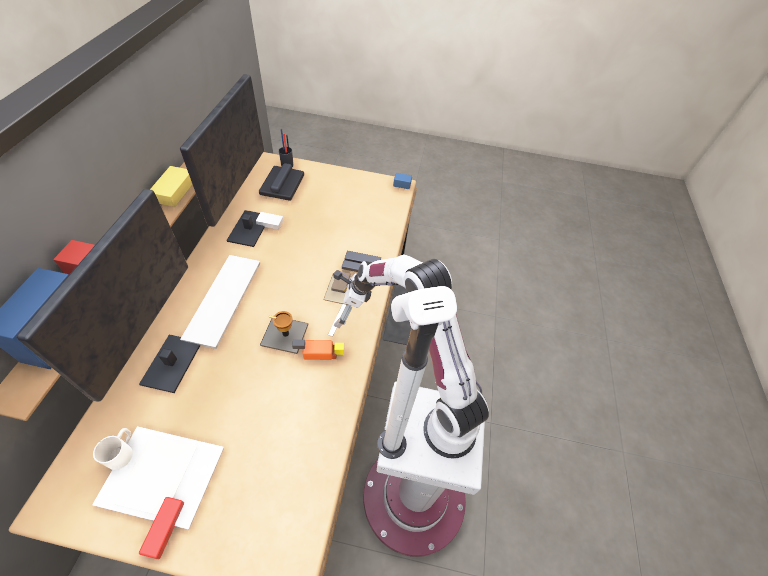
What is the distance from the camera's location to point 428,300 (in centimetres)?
68.3

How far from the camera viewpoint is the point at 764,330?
2.58 metres

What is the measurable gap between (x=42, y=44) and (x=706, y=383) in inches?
178.49

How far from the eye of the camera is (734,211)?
3.04m

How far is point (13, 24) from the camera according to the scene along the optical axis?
2424 mm

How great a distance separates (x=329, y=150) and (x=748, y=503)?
3560 mm

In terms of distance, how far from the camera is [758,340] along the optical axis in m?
2.61

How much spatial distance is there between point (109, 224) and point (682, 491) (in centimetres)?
286.5

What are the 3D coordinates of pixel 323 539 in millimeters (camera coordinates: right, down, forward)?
(-178, 741, 1242)

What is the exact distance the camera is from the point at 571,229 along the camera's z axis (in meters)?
3.24

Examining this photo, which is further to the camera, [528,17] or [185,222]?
[528,17]

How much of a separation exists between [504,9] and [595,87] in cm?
93.9

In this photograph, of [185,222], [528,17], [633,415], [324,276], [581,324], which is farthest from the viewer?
[528,17]

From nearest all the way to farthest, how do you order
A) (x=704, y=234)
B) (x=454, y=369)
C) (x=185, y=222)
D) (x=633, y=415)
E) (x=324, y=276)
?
(x=454, y=369), (x=324, y=276), (x=185, y=222), (x=633, y=415), (x=704, y=234)

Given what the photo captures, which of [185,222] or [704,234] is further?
[704,234]

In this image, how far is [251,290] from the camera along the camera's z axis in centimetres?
176.8

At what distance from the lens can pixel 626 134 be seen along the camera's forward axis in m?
3.52

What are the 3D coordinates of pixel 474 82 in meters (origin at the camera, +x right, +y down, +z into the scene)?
(0.739, -1.679, 3.446)

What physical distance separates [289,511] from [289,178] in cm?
154.3

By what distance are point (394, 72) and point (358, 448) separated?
2.96m

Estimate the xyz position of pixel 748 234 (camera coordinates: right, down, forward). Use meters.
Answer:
(2.474, -0.363, 2.863)

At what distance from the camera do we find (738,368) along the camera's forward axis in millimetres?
2581
